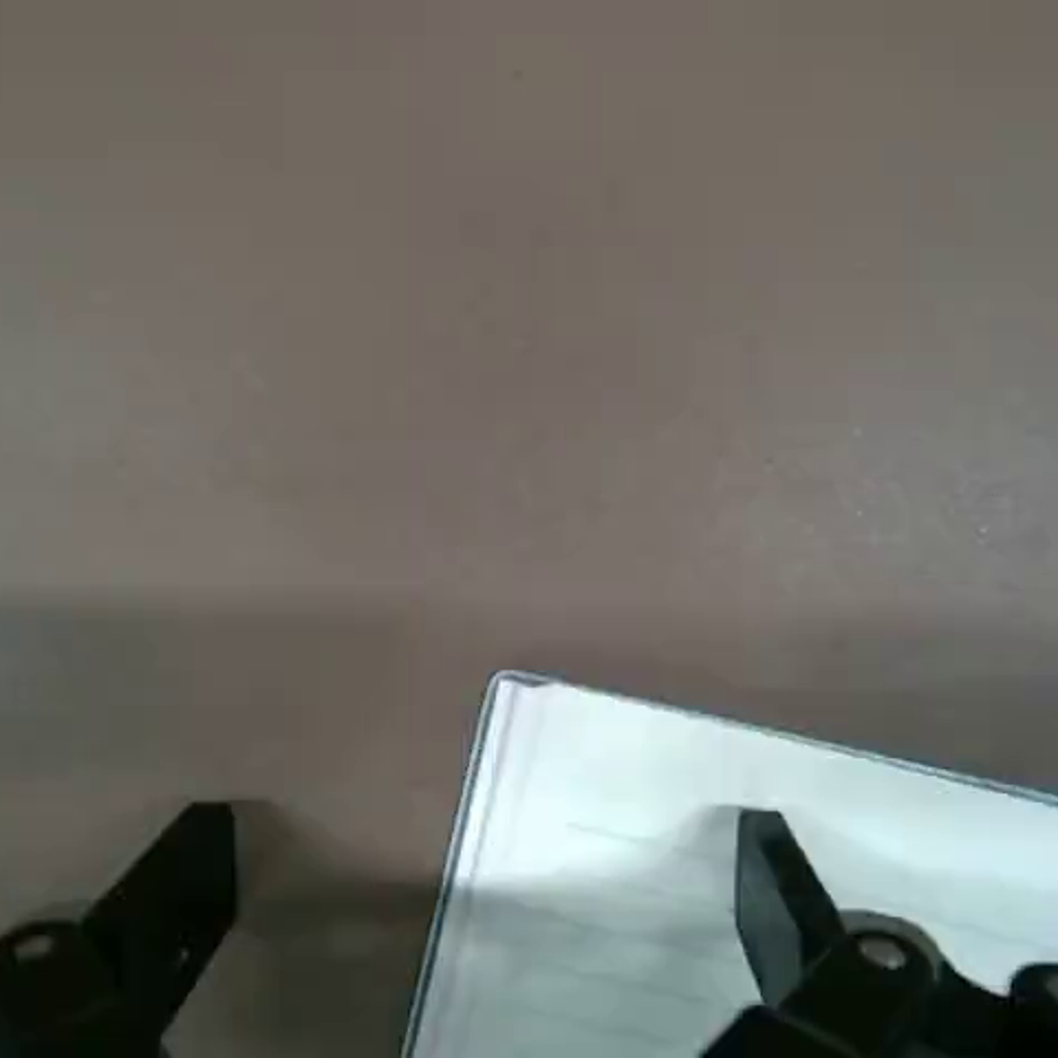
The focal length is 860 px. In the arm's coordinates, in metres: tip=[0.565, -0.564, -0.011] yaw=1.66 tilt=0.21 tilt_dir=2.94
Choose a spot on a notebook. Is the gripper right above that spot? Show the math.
Notebook: at (583, 937)
Where the gripper would land: (489, 818)
Gap right in the image ≈ 0.016 m
Gap up in the image ≈ -0.016 m
Image right, in the arm's axes = (cos(yaw), sin(yaw)) = (cos(1.66), sin(1.66)) = (-0.089, 0.996)
Image up, in the arm's axes = (-sin(yaw), cos(yaw)) = (-0.996, -0.089)
Move = gap right × image right + gap up × image up = 0.016 × (-0.089, 0.996) + (-0.016) × (-0.996, -0.089) = (0.015, 0.017) m
New position = tip + move = (0.565, -0.564) + (0.015, 0.017) = (0.580, -0.547) m
Length of the move = √(0.015² + 0.017²) = 0.023 m
Lined up (within 0.02 m)? 0.023 ≥ 0.02, so no
